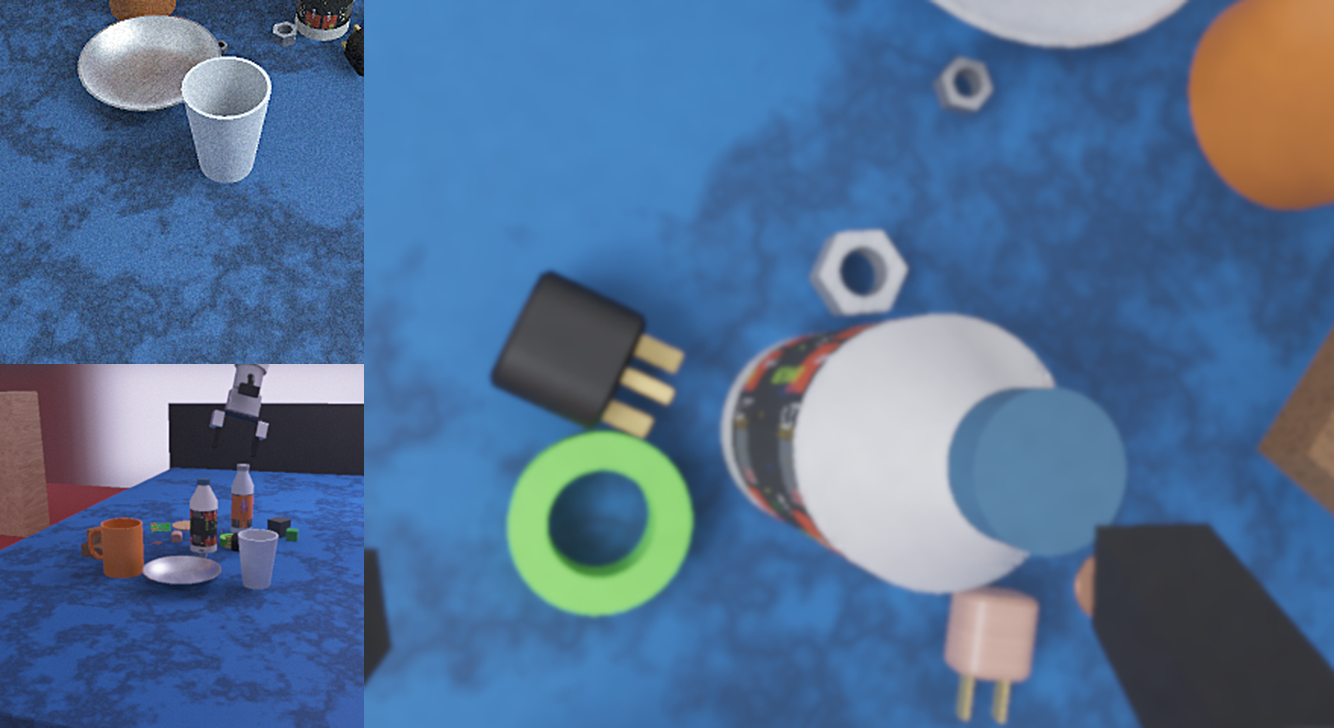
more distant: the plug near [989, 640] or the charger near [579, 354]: plug
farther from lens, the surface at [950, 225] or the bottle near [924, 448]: surface at [950, 225]
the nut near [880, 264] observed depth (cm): 35.0
